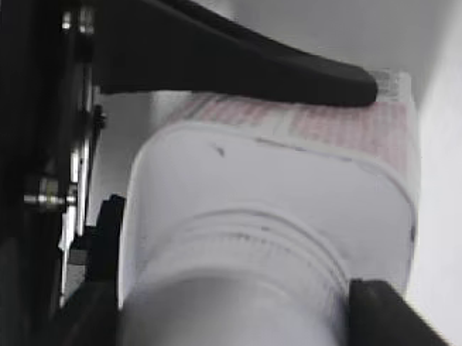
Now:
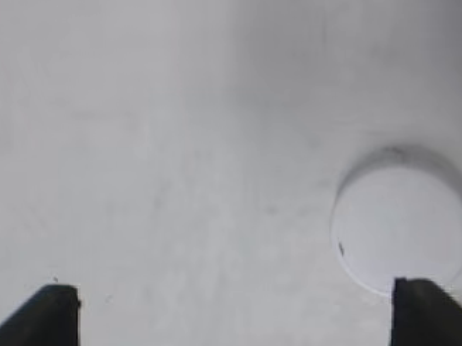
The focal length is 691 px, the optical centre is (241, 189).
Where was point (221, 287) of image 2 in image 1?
out of view
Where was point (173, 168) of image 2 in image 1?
out of view
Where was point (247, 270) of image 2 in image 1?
out of view
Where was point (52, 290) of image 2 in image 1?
on the gripper
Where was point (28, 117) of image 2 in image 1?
out of view
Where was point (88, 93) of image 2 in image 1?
out of view
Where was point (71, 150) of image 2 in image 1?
out of view
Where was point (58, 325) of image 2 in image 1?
on the gripper
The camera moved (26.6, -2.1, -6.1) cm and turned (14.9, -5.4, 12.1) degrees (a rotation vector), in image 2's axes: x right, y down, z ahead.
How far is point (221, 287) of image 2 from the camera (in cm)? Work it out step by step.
In image 1: out of view, so can't triangulate
Estimated depth ≈ 19.8 cm
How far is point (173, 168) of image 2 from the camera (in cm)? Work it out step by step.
In image 1: out of view, so can't triangulate
Estimated depth ≈ 19.3 cm
